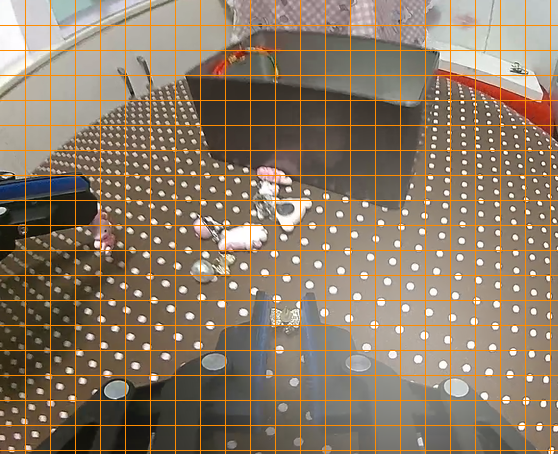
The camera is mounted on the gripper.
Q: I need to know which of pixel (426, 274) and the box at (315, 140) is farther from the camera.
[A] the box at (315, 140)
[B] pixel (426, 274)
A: A
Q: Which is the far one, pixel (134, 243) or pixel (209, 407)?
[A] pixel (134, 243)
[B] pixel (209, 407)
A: A
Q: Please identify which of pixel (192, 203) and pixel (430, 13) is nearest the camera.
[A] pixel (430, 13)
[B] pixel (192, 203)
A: B
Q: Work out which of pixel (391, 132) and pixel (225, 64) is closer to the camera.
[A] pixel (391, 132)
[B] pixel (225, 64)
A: A
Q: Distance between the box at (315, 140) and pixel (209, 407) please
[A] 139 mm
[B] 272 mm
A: A
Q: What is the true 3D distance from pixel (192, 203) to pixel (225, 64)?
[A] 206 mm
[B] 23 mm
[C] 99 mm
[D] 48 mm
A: C
